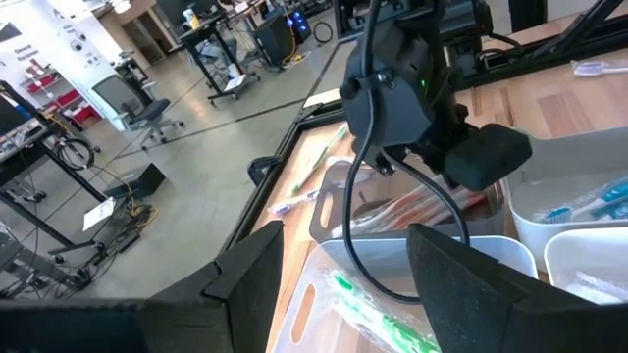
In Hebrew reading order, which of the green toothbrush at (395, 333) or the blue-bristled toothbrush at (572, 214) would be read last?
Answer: the green toothbrush
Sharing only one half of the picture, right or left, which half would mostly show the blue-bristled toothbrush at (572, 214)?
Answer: right
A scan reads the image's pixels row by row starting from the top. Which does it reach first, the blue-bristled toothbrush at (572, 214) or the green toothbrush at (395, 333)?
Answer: the blue-bristled toothbrush
